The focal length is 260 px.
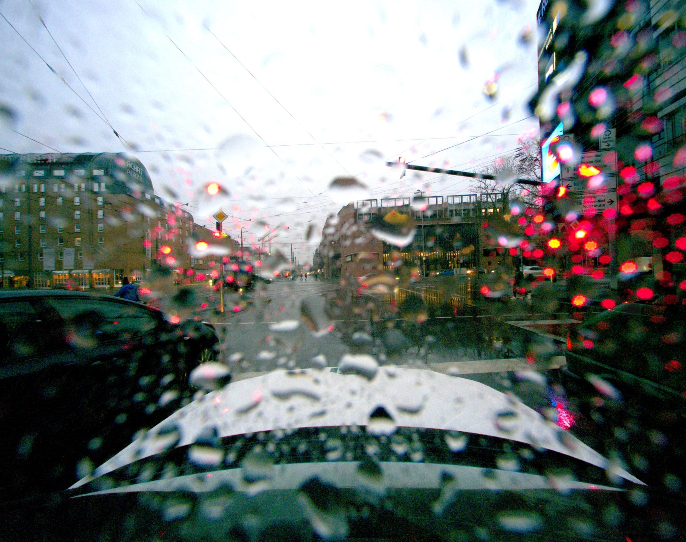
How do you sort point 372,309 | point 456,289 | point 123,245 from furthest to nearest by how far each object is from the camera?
point 123,245 → point 456,289 → point 372,309

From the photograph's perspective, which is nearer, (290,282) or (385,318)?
(385,318)

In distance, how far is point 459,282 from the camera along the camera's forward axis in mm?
26480

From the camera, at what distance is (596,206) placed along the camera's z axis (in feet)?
38.7

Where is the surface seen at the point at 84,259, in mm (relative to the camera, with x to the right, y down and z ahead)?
(-49240, -1836, 47961)

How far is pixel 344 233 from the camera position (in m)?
76.8

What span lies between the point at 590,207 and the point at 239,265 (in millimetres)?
29523

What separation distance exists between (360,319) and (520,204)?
11020 mm

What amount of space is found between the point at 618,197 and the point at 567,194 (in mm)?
2007

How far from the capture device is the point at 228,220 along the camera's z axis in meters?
10.7

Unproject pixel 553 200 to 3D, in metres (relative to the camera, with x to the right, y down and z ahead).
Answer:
(10.03, -3.33, 12.54)

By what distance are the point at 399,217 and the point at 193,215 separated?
6148cm

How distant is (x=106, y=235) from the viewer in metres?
52.4

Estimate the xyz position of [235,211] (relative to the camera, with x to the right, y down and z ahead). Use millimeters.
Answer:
(-4686, -2398, 10739)

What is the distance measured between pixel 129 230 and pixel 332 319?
6497cm

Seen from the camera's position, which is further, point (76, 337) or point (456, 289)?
point (456, 289)

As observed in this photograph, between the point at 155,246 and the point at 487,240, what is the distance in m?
82.1

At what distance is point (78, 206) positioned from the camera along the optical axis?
52272 millimetres

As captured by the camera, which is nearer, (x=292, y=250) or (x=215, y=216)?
(x=215, y=216)

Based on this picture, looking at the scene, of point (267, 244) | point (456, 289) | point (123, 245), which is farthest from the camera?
point (123, 245)

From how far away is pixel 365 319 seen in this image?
803cm

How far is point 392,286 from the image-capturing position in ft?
90.5

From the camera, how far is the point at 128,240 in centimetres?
5357
